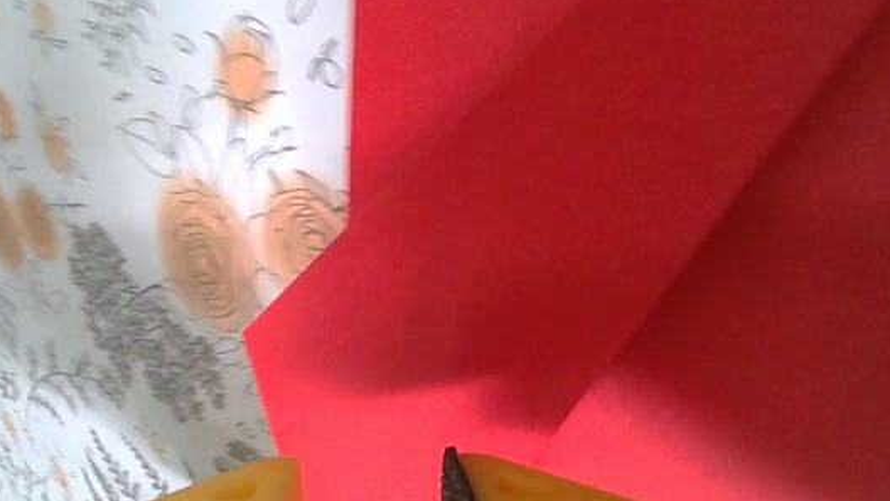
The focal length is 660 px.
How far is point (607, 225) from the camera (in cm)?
8.8
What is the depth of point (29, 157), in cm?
22.5
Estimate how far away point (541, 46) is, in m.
0.086
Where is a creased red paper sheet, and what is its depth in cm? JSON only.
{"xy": [496, 265], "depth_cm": 9.8}
